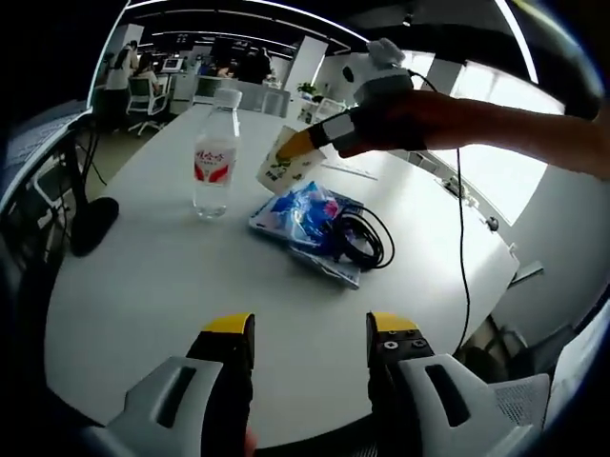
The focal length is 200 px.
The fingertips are 8.4 cm off the table.
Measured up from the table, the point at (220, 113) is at 14.6 cm.
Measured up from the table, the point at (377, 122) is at 19.1 cm.
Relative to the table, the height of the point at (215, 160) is 9.3 cm.
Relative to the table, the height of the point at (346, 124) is 17.5 cm.
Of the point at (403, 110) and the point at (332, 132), the point at (332, 132) is lower.
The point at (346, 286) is 0.0 cm above the table.
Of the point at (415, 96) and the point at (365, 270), the point at (365, 270) is lower.
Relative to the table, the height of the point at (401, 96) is 23.2 cm.
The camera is 19.6 cm above the table.
